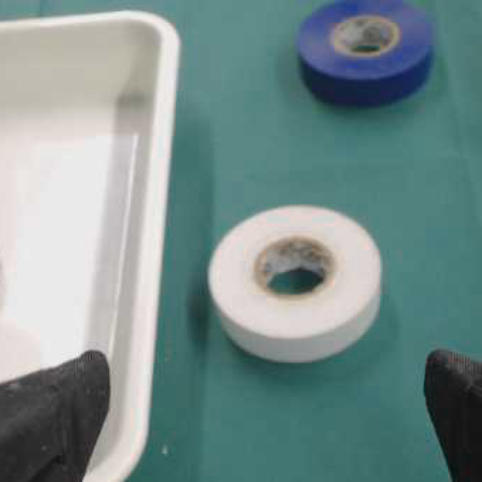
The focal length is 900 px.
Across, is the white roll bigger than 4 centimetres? Yep
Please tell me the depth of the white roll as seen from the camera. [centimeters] 38.6
